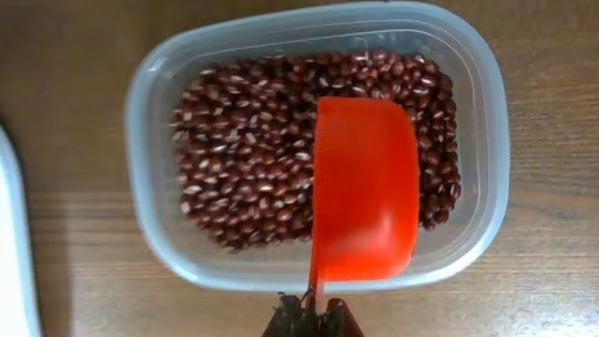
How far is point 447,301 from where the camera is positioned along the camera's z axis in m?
0.241

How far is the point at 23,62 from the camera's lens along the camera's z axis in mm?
288

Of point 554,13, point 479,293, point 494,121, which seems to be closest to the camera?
point 494,121

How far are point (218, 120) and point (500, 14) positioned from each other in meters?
0.161

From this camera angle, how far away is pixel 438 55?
0.185 meters

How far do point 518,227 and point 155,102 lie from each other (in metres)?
0.202

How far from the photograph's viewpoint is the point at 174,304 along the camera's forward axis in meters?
0.281

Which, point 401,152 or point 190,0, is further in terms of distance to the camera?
point 190,0

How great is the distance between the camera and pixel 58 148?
0.947 feet

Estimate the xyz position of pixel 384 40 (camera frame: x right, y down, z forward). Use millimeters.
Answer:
(38, -57, 184)

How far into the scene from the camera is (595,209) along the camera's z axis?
0.218 metres

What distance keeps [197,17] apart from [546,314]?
270mm

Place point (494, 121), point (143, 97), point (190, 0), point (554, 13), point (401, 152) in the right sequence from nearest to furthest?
point (401, 152) < point (494, 121) < point (143, 97) < point (554, 13) < point (190, 0)

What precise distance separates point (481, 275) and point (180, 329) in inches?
7.66

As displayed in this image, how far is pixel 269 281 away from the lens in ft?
0.605

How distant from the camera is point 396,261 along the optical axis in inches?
4.60

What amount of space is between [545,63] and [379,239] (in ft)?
0.561

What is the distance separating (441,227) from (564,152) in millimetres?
90

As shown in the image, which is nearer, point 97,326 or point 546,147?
point 546,147

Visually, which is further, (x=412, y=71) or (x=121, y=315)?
(x=121, y=315)

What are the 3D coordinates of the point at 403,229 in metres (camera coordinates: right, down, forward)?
(0.029, 0.017, 0.114)

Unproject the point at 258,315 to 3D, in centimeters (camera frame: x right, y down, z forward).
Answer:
(-2.6, 9.4, 26.9)

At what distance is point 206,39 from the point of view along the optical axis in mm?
182
